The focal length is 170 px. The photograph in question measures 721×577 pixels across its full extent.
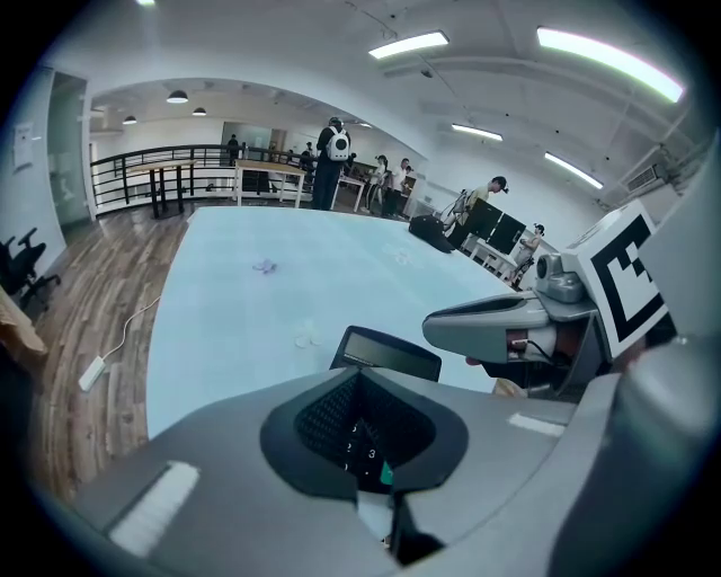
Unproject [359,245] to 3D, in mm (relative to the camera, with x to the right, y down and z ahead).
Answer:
(0, -121, 500)

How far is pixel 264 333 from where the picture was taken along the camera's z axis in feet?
0.63

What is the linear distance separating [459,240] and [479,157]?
147.95 inches

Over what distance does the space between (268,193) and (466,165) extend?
522.4 cm

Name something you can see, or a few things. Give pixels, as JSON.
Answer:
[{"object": "keys", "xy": [363, 442]}]

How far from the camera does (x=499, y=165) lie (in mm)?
3179

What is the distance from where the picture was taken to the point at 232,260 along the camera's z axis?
0.27 m

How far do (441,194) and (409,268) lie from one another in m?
5.50

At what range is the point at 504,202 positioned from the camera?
343.0cm

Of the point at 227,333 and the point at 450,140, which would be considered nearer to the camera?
the point at 227,333

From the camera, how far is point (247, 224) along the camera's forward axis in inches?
15.75

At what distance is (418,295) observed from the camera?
0.38m

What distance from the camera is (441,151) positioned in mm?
4152

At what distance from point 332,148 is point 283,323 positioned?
2.90 metres

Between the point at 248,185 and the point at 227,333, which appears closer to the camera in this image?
the point at 227,333

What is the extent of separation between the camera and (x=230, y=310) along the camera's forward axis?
0.20 metres

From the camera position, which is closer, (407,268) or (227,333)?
(227,333)

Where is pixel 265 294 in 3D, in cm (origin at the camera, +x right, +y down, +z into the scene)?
(-14.5, 1.4, 24.1)
